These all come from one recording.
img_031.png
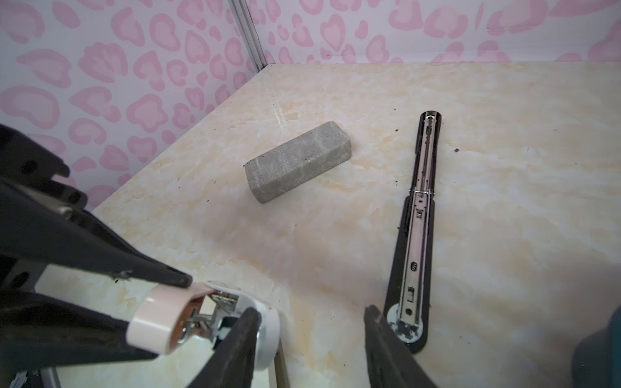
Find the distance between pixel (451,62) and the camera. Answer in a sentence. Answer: It's 45.5 centimeters away.
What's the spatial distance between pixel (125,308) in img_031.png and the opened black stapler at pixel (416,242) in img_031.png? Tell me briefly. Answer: Looks like 36.0 centimeters.
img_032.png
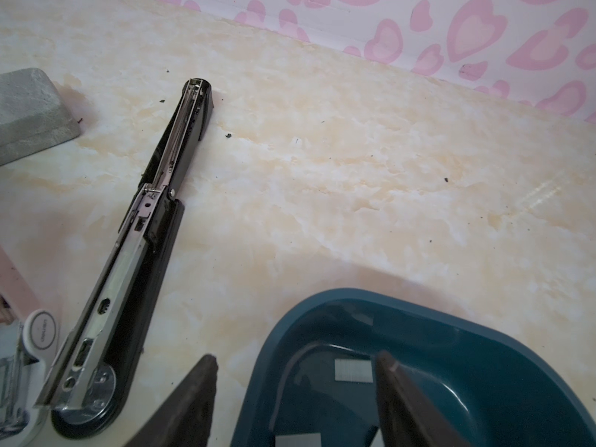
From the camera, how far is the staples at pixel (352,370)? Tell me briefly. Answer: Roughly 17.2 centimeters.
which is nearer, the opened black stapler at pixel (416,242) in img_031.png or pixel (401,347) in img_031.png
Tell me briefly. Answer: Pixel (401,347) in img_031.png, I think.
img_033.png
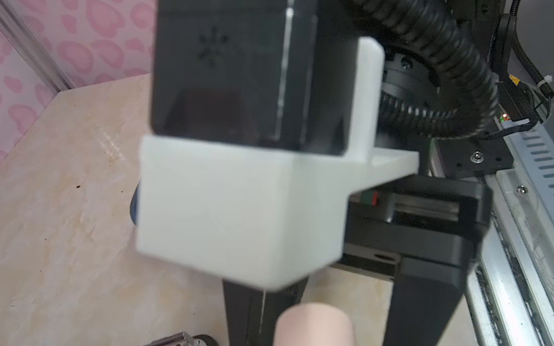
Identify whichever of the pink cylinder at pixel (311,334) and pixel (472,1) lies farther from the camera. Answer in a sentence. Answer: I think pixel (472,1).
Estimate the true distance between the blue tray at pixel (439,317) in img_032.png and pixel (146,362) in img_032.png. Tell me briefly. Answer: Somewhere around 17.9 centimeters.
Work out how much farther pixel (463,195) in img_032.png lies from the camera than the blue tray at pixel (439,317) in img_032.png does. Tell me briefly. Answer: Looks like 14.1 centimeters.
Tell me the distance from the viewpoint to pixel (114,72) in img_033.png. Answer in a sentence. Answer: The camera is 82.0 centimeters from pixel (114,72) in img_033.png.
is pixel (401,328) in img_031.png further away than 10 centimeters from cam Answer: yes
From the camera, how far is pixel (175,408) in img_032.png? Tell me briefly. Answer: 6.7 centimeters from the camera.
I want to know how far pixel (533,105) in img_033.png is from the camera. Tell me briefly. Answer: 37.9 centimeters or so.
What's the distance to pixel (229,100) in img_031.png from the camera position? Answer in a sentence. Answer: The depth is 60.3 centimeters.
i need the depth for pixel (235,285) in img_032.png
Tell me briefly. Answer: Approximately 19.3 centimeters.
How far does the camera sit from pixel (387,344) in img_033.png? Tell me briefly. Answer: 10.7 centimeters from the camera.
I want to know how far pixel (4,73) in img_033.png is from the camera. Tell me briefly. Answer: Maybe 73.3 centimeters.
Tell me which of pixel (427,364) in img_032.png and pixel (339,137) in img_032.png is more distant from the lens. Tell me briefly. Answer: pixel (339,137) in img_032.png
